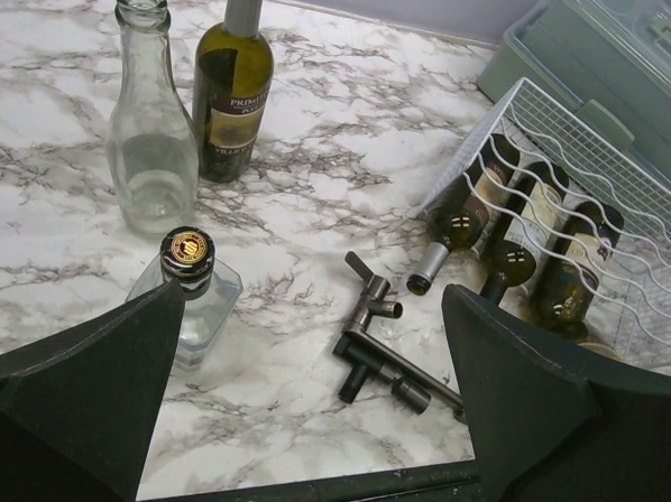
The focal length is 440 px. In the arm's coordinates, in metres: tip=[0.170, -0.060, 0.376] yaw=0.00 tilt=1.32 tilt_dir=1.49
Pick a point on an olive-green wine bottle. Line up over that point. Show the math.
Olive-green wine bottle: at (235, 59)
Going straight down, the gripper lands at: (220, 395)
Gap right in the picture: about -0.031 m, after correcting for the viewing angle (in raw pixels, the point is right of the landing spot)
Gap up in the picture: about 0.267 m
Picture right, in the arm's axes = (cos(yaw), sin(yaw)) = (cos(0.00), sin(0.00)) = (1.000, 0.000)
Picture up, in the arm's axes = (-sin(yaw), cos(yaw)) = (0.000, 1.000)
Move = gap right * picture right + gap up * picture up = -0.031 * (1.000, 0.000) + 0.267 * (0.000, 1.000) = (-0.031, 0.267) m
Goal = tip + move = (0.170, -0.060) + (-0.031, 0.267) = (0.139, 0.207) m
Distance to move = sqrt((-0.031)^2 + 0.267^2) = 0.269 m
Lined up to begin with (within 0.02 m)? 0.269 >= 0.02, so no
